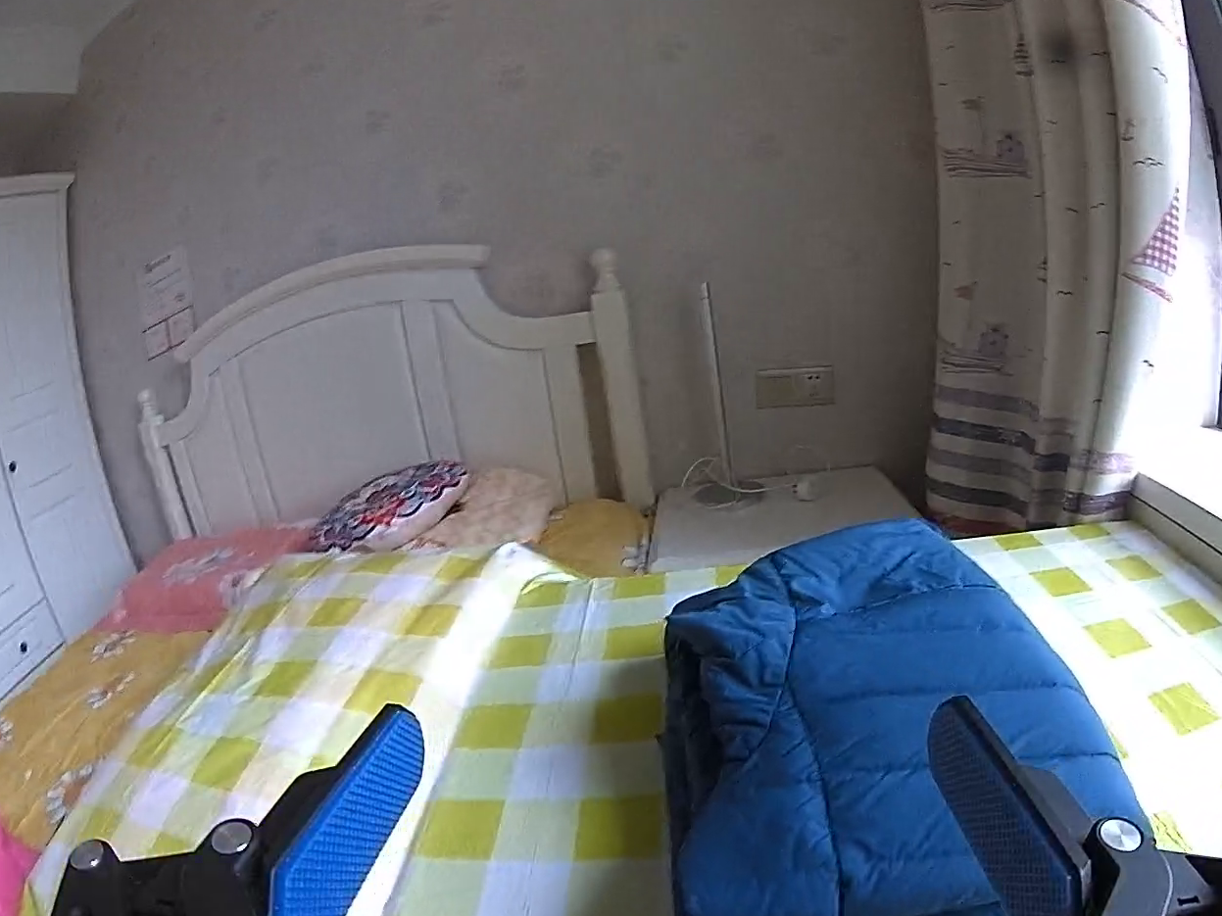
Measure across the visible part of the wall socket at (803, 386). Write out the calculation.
Actual size ≈ 18.2 cm
Edge pixels: (755, 390), (834, 384)
Size in the image = √((834 − 755)² + (390 − 384)²) = 79 px
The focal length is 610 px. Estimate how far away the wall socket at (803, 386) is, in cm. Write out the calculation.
Depth = focal length × actual size ÷ size in the image = 610 × 18.2 ÷ 79 = 140.5 cm
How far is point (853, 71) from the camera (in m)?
1.015
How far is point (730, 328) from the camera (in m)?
1.271
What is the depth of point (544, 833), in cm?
37.6
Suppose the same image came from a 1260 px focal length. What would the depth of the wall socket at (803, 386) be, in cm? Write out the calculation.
Depth = focal length × actual size ÷ size in the image = 1260 × 18.2 ÷ 79 = 290.3 cm
